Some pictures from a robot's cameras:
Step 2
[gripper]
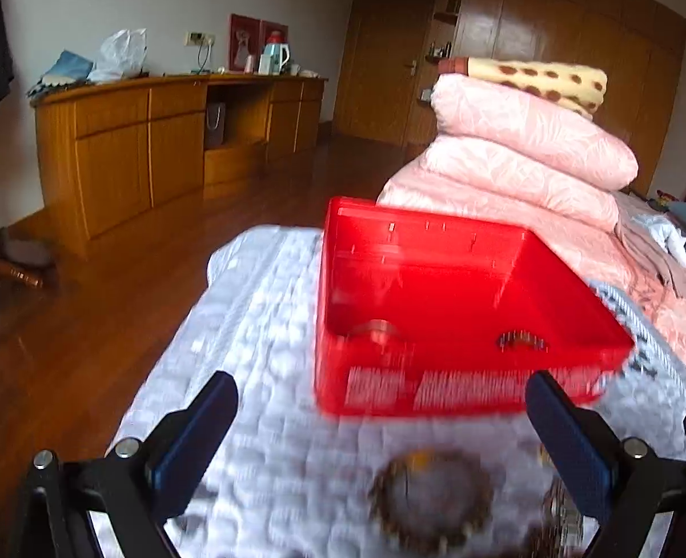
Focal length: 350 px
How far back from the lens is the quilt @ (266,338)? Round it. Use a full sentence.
Looking through the camera, the quilt @ (266,338) is about 28cm away.
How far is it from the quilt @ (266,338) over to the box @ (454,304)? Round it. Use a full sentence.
As the crow flies, the quilt @ (266,338) to the box @ (454,304) is 19cm.
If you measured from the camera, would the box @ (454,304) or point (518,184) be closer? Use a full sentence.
Of the box @ (454,304) and point (518,184), nearest the camera position is the box @ (454,304).
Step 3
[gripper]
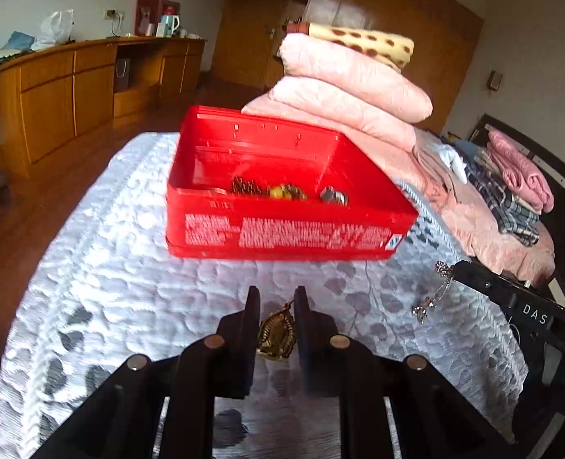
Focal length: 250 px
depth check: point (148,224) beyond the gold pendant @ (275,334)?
yep
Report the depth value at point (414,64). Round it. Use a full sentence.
In this image, the depth of point (414,64) is roughly 250cm.
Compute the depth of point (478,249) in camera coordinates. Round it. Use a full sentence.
From where the picture was taken, point (478,249) is about 86cm away.
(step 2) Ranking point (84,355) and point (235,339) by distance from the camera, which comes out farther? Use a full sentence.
Comparing point (235,339) and point (84,355), the more distant object is point (84,355).
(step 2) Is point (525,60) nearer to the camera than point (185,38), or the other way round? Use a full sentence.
In the comparison between point (185,38) and point (525,60), the closer to the camera is point (185,38).
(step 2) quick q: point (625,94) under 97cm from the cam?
nope
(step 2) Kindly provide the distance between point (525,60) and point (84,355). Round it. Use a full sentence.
A straight line from point (525,60) to point (84,355) would be 372cm long.
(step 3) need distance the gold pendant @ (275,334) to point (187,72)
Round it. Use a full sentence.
The estimated distance from point (187,72) to the gold pendant @ (275,334) is 282cm.
